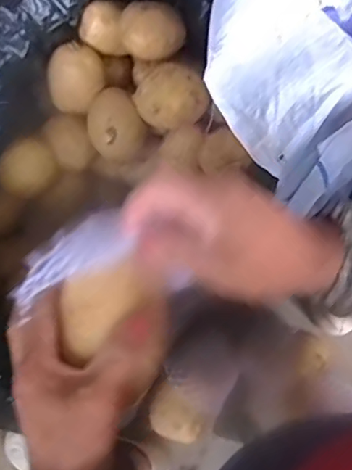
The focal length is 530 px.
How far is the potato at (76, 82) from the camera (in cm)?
64.6
